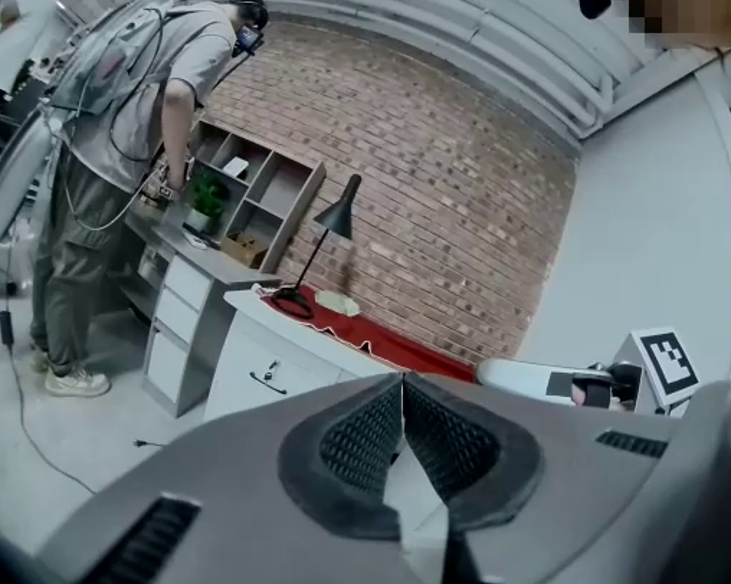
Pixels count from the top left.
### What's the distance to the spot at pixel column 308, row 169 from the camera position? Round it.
The distance from the camera to the spot at pixel column 308, row 169 is 98 cm.

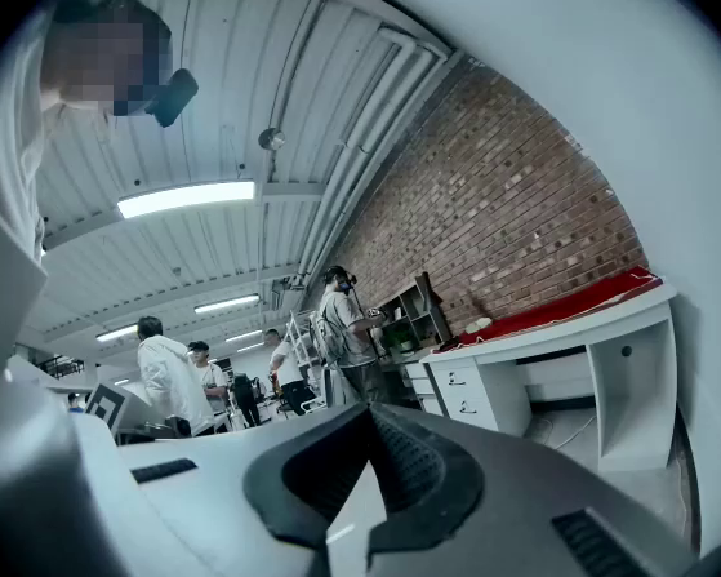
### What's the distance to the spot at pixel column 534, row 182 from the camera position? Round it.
The distance from the camera to the spot at pixel column 534, row 182 is 84 cm.

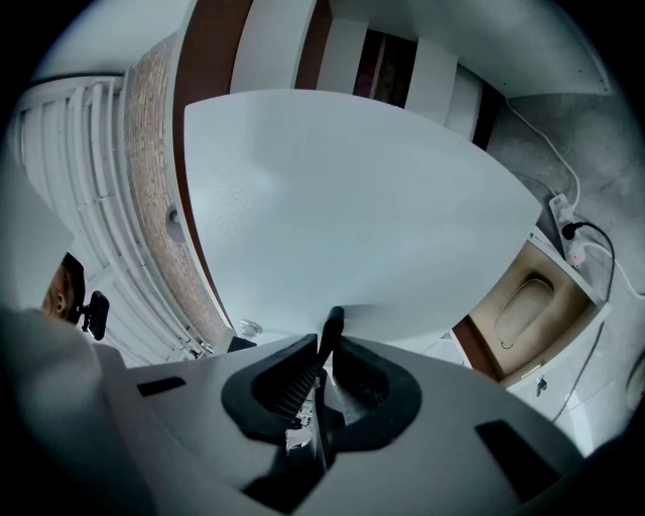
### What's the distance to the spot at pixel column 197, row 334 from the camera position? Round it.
The distance from the camera to the spot at pixel column 197, row 334 is 209 cm.

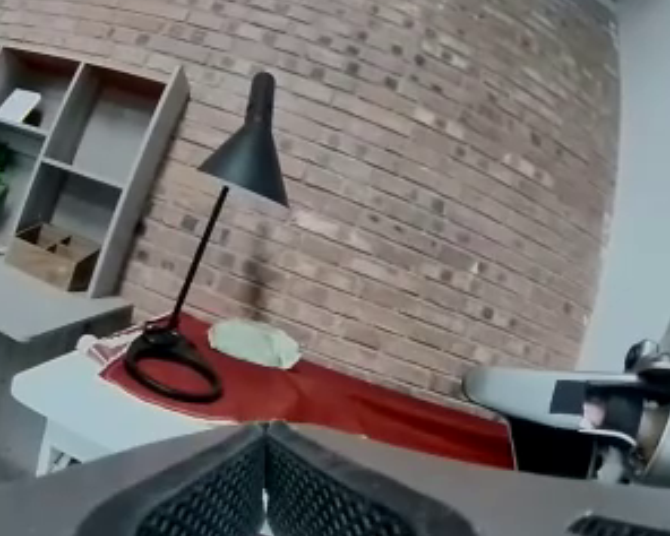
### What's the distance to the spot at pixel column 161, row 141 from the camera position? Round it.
The distance from the camera to the spot at pixel column 161, row 141 is 76 cm.

